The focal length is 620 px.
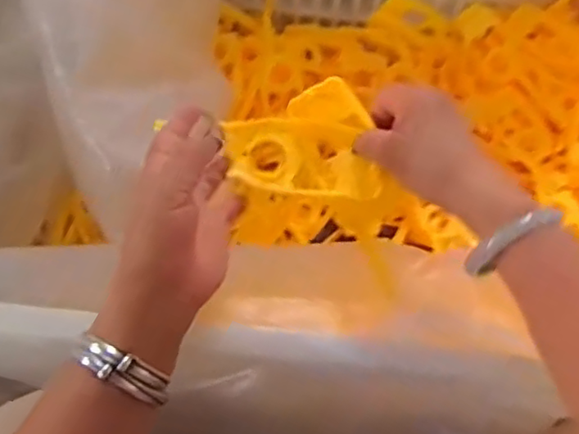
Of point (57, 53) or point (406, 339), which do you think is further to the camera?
point (57, 53)

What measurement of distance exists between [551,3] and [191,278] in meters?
0.759

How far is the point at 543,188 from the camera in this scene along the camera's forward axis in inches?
33.75

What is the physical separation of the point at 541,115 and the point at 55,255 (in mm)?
681

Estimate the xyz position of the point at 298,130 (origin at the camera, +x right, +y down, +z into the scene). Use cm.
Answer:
(0.7, -6.7, 48.1)

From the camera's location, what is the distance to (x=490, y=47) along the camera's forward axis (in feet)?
2.944

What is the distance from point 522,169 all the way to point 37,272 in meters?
0.679

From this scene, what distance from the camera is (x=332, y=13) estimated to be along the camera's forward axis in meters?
0.946

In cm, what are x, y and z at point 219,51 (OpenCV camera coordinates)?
(-10.1, -24.0, 90.3)

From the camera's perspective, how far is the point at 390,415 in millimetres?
548

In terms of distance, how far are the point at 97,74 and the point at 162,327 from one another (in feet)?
1.042

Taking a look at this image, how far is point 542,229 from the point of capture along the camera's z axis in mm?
374

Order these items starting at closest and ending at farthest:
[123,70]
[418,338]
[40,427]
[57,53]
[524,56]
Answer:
[40,427] < [418,338] < [57,53] < [123,70] < [524,56]

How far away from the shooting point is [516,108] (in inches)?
34.57

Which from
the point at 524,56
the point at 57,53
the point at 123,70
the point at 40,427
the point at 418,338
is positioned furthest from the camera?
the point at 524,56

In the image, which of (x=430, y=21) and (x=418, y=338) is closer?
(x=418, y=338)

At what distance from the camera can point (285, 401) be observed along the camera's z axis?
0.554 metres

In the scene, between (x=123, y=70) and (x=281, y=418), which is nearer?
(x=281, y=418)

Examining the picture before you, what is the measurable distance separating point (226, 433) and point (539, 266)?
0.312 m

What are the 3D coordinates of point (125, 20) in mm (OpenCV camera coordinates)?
(-156, -187, 594)

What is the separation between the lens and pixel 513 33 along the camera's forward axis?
87.5 cm

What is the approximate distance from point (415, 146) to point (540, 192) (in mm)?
533
